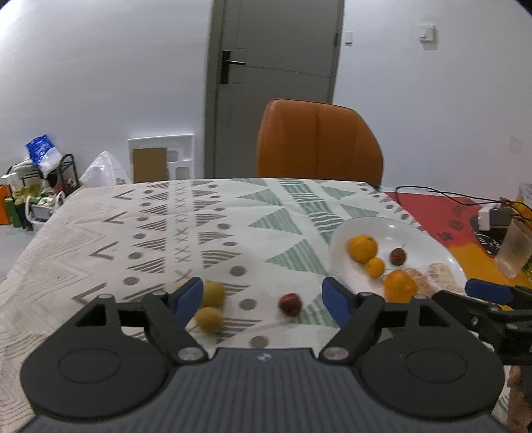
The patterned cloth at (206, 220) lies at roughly 36.9cm from the camera.
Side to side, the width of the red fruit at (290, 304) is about 2.5cm.
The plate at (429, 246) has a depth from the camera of 31.8cm.
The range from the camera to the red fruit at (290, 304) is 23.6cm.
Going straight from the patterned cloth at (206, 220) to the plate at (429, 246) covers 34.6cm.
